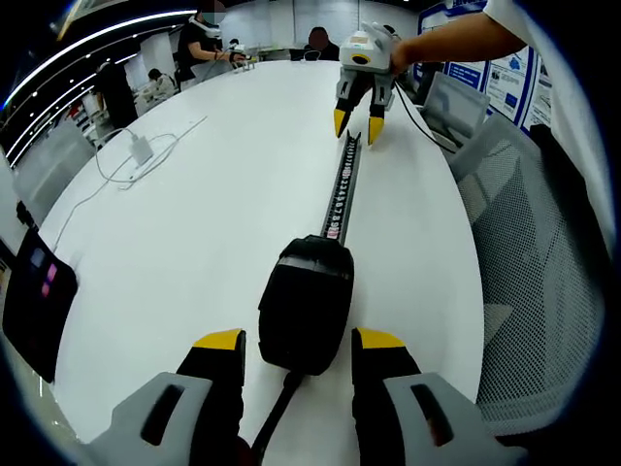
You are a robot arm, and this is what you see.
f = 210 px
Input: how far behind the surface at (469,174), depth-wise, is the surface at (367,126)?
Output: Around 4.0 inches deeper.
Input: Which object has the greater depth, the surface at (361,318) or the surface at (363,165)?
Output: Looks like the surface at (363,165).
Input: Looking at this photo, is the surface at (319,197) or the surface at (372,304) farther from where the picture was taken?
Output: The more distant is the surface at (319,197).
